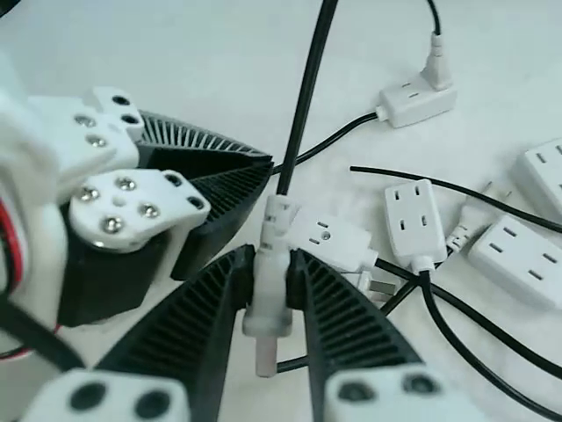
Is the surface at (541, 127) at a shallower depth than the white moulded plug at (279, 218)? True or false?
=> false
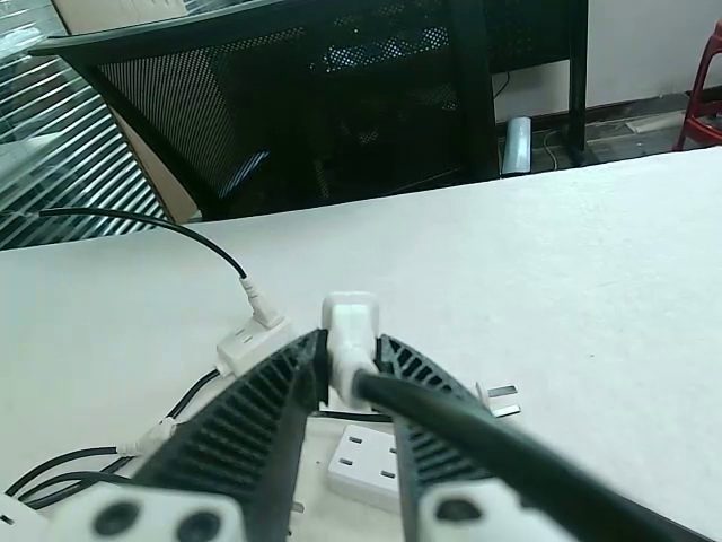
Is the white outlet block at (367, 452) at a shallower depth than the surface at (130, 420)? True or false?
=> true
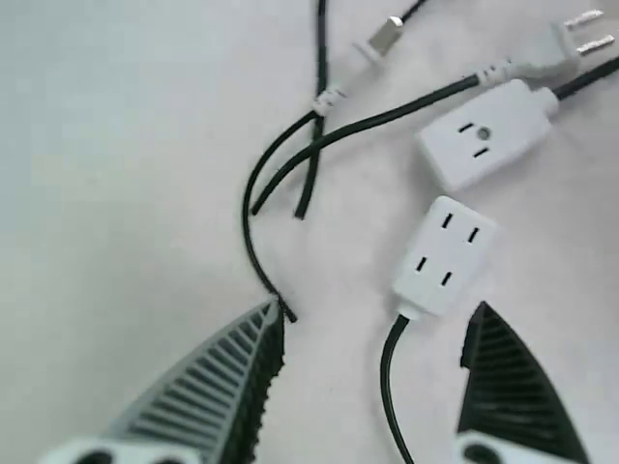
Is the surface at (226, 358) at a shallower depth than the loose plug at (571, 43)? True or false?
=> true
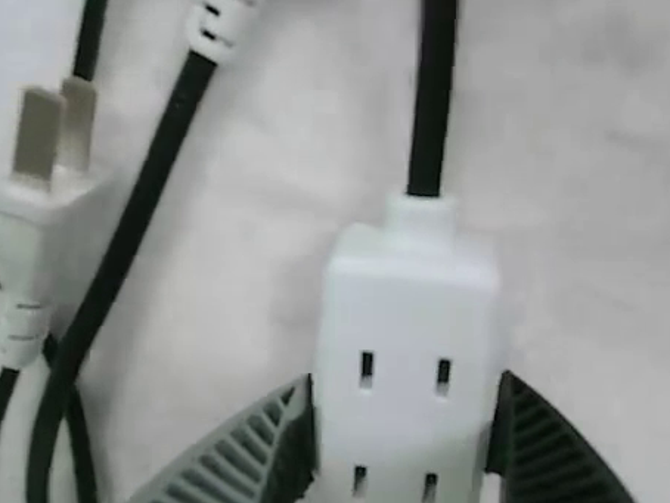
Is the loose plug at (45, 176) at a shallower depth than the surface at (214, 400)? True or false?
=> true
